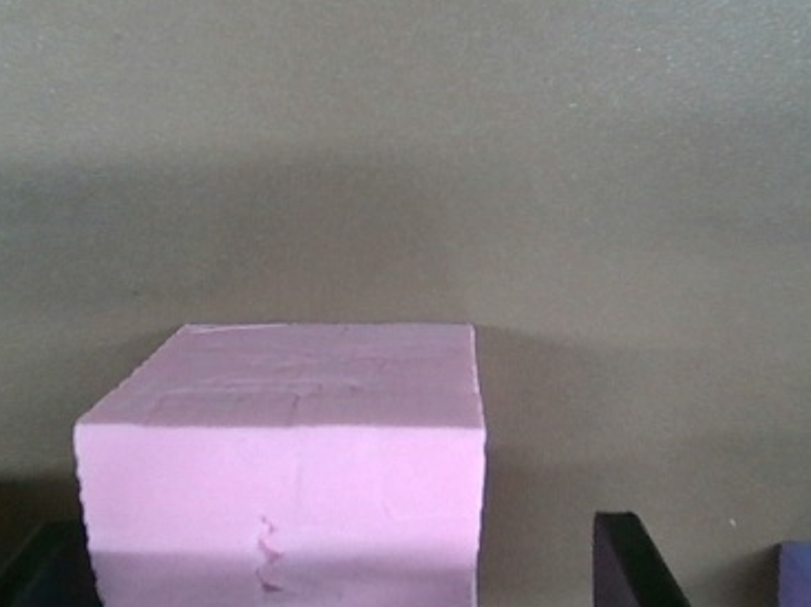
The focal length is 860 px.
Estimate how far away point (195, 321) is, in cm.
18.6
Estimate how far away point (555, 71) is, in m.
0.18
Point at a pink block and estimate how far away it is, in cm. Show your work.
Location: (283, 537)
Opposite edges: (87, 535), (480, 535)
Apparent size = 480 - 87 = 393 px
Real size ≈ 6.2 cm
Distance from the camera = focal length · real size / apparent size = 860 · 6.2 / 393 = 13.6 cm
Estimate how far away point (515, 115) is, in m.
0.18
